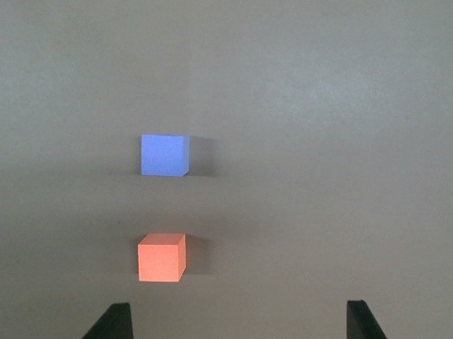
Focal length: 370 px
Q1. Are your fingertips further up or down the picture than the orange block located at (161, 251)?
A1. Down.

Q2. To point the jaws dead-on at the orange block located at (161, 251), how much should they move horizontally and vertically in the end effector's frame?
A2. Left: 5.6 inches; down: 4.0 inches.

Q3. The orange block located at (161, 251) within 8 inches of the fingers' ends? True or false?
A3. False.

